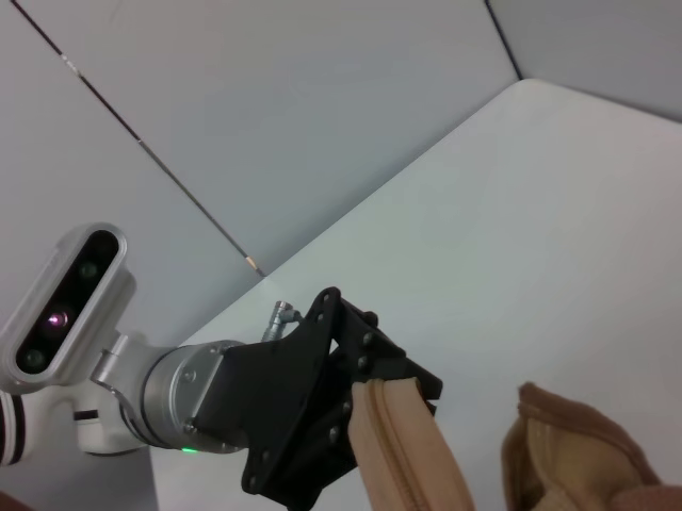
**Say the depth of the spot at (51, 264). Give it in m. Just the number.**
0.313

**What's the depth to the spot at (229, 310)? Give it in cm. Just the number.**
76.7

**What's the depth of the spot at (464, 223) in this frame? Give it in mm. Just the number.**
647

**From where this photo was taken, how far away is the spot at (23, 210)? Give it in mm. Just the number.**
663

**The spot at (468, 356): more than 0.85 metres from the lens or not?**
no

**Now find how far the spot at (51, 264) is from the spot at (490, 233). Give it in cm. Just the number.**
41.2

